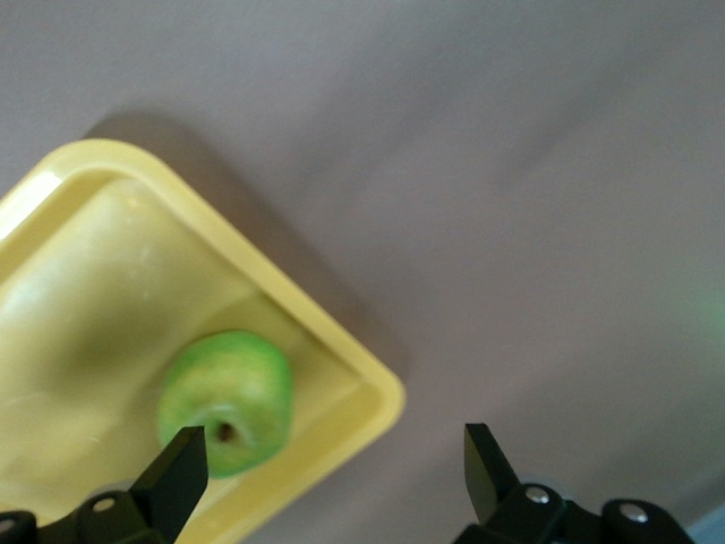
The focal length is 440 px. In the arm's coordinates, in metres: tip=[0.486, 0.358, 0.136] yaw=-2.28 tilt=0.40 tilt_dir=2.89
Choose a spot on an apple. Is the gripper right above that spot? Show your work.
Apple: pixel (228, 384)
Spot straight below the gripper: (306, 270)
Offset right in the picture ≈ -0.050 m
Offset up in the picture ≈ -0.035 m
Picture right, in the arm's axes = (cos(yaw), sin(yaw)) = (cos(-2.28), sin(-2.28)) = (-0.651, -0.759)
Picture up, in the arm's axes = (-sin(yaw), cos(yaw)) = (0.759, -0.651)
Move = offset right × picture right + offset up × picture up = -0.050 × (-0.651, -0.759) + (-0.035) × (0.759, -0.651) = (0.006, 0.061) m
New position = tip + move = (0.486, 0.358) + (0.006, 0.061) = (0.492, 0.419) m
Length of the move = √(0.006² + 0.061²) = 0.061 m
Lined up (within 0.02 m)? 0.061 ≥ 0.02, so no
